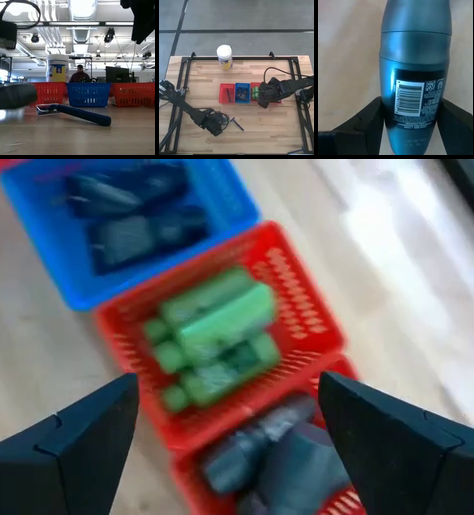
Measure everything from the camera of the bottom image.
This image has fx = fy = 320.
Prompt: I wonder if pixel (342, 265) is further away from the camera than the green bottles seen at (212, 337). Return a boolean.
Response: true

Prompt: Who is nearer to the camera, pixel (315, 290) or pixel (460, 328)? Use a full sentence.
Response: In the comparison between pixel (315, 290) and pixel (460, 328), the closer to the camera is pixel (315, 290).

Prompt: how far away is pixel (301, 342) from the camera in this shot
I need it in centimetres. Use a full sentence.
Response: The depth of pixel (301, 342) is 28.8 cm.

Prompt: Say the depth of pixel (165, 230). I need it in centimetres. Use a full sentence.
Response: Pixel (165, 230) sits 25.7 cm from the camera.

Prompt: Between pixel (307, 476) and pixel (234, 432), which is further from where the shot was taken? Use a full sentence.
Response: Between pixel (234, 432) and pixel (307, 476), the greater distance from the camera belongs to pixel (234, 432).

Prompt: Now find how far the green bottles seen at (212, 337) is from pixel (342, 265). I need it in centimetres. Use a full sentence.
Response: The 3D distance between pixel (342, 265) and the green bottles seen at (212, 337) comes to 16.8 cm.

